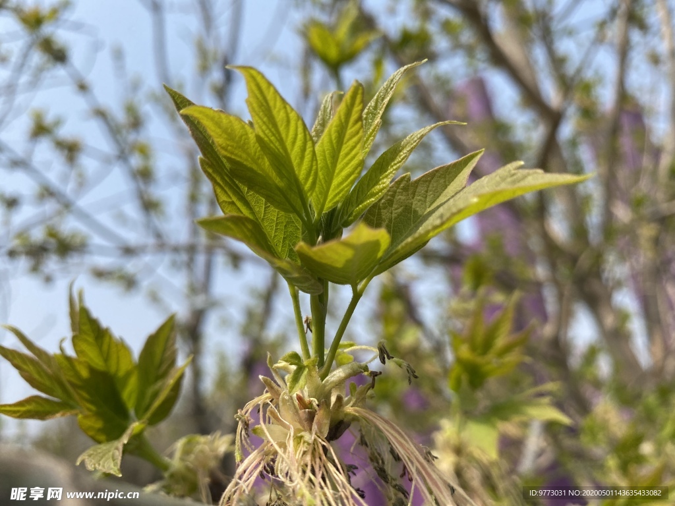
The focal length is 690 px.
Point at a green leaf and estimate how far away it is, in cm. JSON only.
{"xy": [474, 203], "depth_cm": 12.7}
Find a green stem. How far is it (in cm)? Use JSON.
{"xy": [343, 328], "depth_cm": 14.9}
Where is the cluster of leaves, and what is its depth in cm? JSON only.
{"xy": [332, 190], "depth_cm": 15.4}
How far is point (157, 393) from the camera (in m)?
0.193
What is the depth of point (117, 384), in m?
0.186
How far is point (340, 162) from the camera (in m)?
0.150
